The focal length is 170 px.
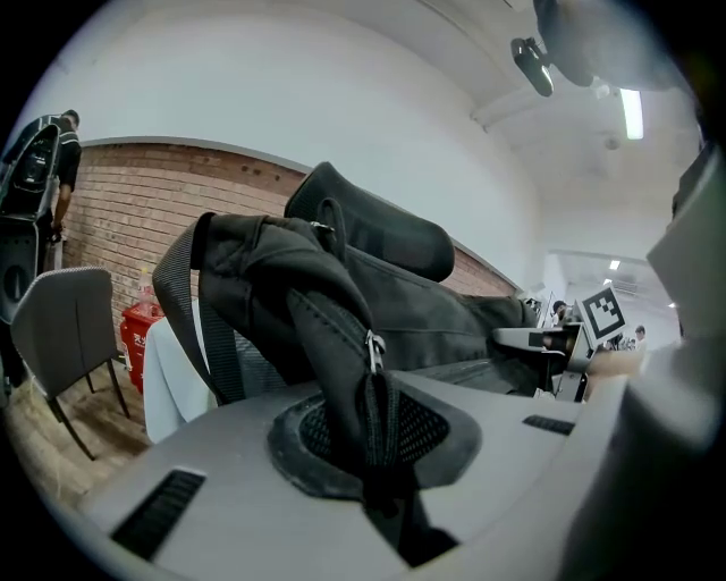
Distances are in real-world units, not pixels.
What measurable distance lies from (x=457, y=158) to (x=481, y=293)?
126.8cm

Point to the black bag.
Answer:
(437, 322)

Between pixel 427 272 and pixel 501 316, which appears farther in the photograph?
pixel 427 272

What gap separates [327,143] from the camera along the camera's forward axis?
68.9cm

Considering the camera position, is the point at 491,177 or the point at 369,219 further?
the point at 491,177

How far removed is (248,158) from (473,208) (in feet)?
5.023

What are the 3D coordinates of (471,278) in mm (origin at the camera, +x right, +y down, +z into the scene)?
(1025, -87, 1422)

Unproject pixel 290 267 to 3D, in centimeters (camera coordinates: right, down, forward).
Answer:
(-4.3, -1.3, 10.1)

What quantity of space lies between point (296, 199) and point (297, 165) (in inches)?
28.31

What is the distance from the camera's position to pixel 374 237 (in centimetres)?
29.5

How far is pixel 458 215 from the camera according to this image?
3.552 ft

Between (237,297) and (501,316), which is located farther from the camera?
(501,316)

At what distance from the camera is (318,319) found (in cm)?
9.5

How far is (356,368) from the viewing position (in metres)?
0.088

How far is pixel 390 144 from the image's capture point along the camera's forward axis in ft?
2.630

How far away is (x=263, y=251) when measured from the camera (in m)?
0.105

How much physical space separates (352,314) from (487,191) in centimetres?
175.9

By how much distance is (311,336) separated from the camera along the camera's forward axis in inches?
3.68
